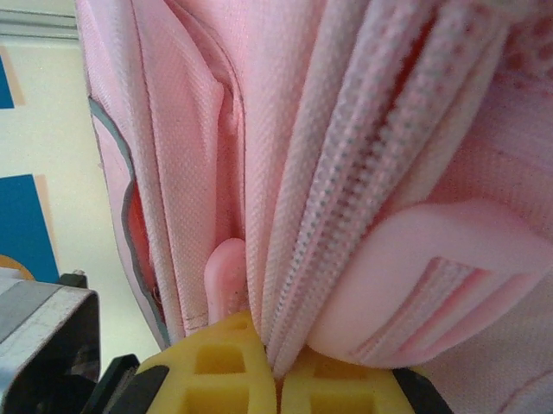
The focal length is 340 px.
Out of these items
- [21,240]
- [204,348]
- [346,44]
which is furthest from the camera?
[21,240]

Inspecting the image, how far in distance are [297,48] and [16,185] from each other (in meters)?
0.65

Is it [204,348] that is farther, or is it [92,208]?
[92,208]

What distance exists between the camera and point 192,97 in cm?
7.9

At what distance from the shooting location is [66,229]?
58.3 cm

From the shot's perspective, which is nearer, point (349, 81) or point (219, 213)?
point (349, 81)

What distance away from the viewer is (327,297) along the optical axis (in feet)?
0.20

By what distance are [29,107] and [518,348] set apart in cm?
69.1

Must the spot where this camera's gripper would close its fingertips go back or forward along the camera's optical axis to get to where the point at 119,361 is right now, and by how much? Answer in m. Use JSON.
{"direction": "forward", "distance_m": 0.066}

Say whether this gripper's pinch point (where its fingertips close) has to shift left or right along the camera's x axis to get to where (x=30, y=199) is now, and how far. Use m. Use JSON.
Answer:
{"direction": "left", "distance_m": 0.405}

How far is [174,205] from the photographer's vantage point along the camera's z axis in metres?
0.08

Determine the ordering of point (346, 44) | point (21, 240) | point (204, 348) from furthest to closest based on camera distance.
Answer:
point (21, 240) → point (204, 348) → point (346, 44)

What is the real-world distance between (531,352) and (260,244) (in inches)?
3.21

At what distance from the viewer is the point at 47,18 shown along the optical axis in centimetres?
55.3

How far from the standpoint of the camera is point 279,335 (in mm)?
66

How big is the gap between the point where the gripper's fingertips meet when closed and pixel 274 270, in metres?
0.04

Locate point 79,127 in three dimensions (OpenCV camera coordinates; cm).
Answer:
(-34.5, -14.1, 59.3)

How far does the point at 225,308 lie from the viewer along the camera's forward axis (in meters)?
0.09

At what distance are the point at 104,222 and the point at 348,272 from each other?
644 millimetres

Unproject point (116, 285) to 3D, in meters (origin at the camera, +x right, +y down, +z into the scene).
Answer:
(-0.294, 0.145, 0.627)

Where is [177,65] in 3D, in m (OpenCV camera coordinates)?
(-0.022, -0.032, 0.076)

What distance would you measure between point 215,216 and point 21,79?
0.65 meters

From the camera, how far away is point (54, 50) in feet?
1.89

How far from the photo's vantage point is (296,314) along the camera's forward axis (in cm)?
6.4

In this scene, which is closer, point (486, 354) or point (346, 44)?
point (346, 44)

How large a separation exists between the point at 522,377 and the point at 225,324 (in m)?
0.08

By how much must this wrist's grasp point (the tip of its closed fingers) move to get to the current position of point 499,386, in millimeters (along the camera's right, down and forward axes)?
(62, 17, 1)
